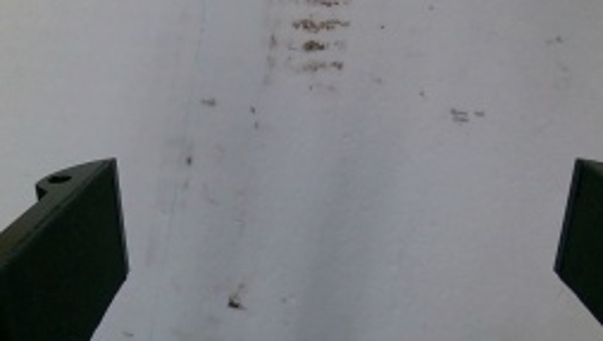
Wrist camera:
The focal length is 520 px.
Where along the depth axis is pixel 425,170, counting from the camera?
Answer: Around 0.250 metres.
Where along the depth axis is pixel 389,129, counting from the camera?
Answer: Around 0.254 metres.
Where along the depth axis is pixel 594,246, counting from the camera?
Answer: Around 0.097 metres.
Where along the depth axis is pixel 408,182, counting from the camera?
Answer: Around 0.250 metres.
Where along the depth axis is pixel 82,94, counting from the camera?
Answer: Around 0.271 metres.
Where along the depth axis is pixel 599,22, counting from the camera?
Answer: Around 0.247 metres.
